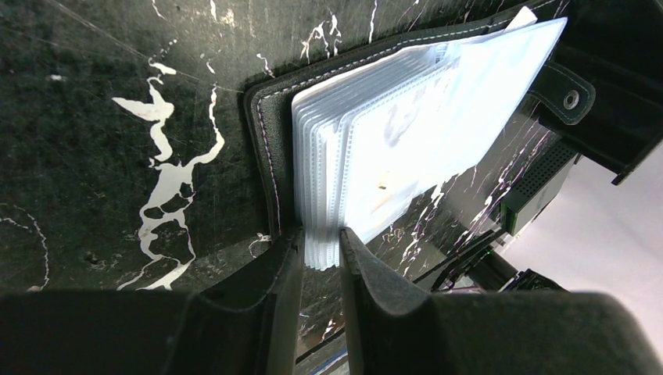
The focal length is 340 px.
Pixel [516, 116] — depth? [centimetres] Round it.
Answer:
25cm from the camera.
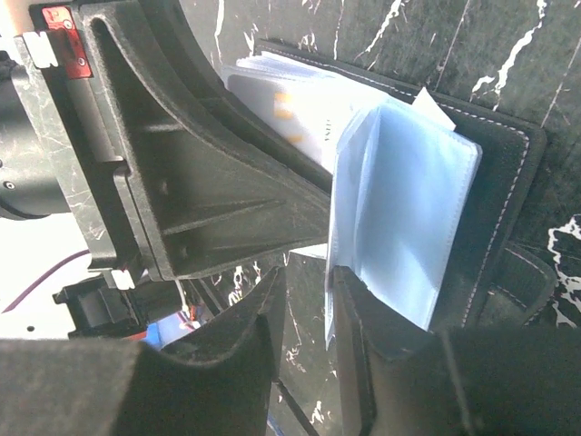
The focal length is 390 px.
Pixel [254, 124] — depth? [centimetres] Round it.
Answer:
17cm from the camera.
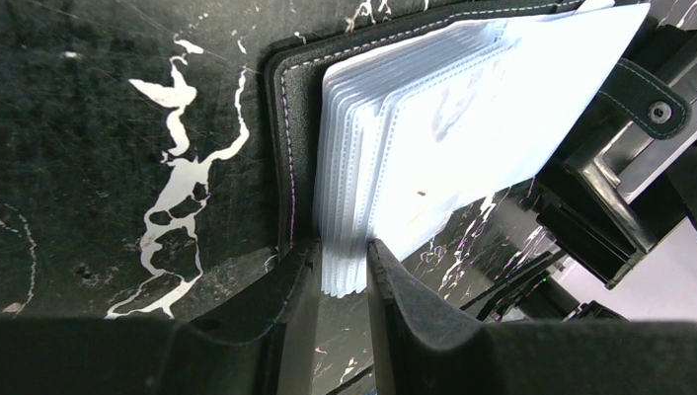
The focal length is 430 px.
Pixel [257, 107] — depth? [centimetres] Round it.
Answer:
10cm from the camera.
